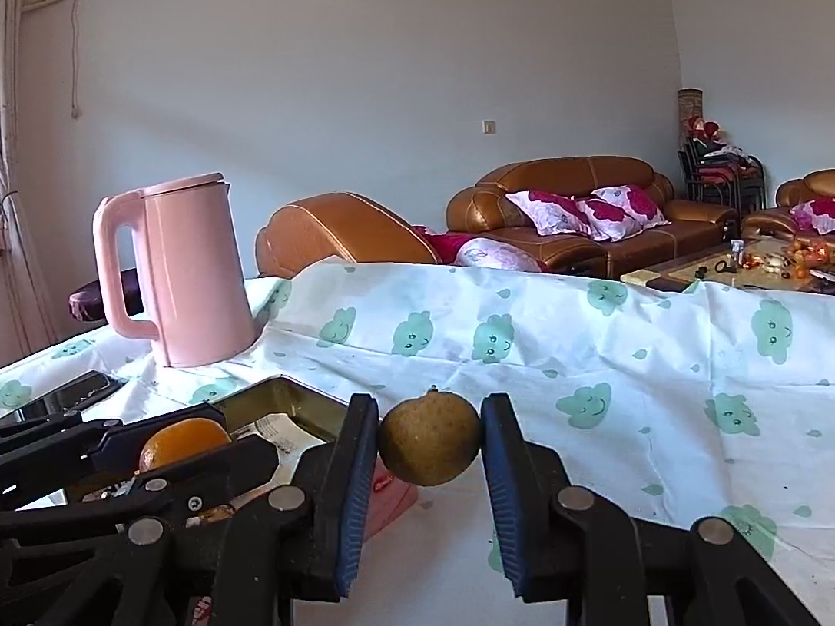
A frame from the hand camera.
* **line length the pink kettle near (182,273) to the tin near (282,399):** 22.8 cm
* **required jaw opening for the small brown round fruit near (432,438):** 2.6 cm
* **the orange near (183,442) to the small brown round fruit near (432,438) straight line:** 10.1 cm
